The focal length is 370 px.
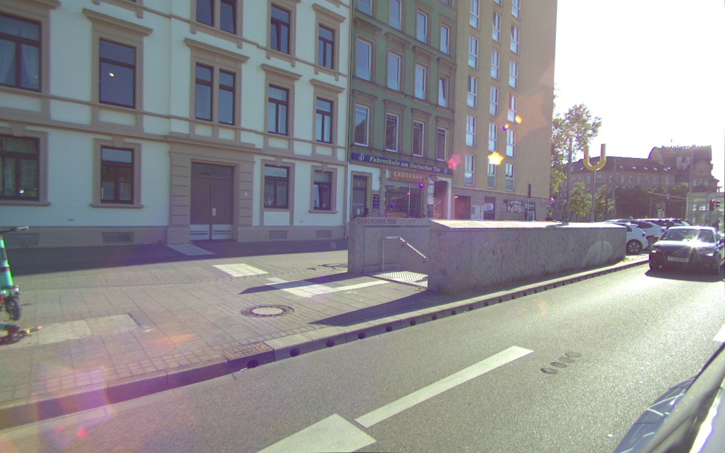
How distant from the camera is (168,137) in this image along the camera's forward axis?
45.2 ft

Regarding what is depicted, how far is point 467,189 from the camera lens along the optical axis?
26637 millimetres

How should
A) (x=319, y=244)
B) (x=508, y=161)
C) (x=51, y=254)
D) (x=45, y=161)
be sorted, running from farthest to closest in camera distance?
(x=508, y=161), (x=319, y=244), (x=45, y=161), (x=51, y=254)

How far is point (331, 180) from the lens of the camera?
19169mm

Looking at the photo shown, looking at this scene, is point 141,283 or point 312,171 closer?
point 141,283

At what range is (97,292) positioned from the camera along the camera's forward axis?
258 inches

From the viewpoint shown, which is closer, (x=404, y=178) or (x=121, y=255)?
(x=121, y=255)

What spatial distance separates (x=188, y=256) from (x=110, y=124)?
5783mm

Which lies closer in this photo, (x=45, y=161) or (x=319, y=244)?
(x=45, y=161)

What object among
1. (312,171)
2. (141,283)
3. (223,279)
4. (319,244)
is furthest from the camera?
(312,171)

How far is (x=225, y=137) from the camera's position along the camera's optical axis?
15.3 m

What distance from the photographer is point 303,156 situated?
57.9ft

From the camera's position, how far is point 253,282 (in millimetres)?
7688

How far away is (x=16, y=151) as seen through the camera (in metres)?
11.4

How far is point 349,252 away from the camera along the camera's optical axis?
9234mm

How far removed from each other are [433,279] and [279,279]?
3209 mm

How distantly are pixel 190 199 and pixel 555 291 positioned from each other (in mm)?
12968

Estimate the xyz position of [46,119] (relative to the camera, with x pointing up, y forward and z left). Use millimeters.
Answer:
(3058, 11608, 9635)

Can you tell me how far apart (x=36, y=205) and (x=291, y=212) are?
909cm

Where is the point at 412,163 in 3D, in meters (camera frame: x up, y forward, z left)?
(3.43, 22.62, -3.28)

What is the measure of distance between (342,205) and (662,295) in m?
14.0

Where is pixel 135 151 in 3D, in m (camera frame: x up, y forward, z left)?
(2.42, 13.37, 7.93)

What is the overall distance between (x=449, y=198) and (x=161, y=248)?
59.9 ft
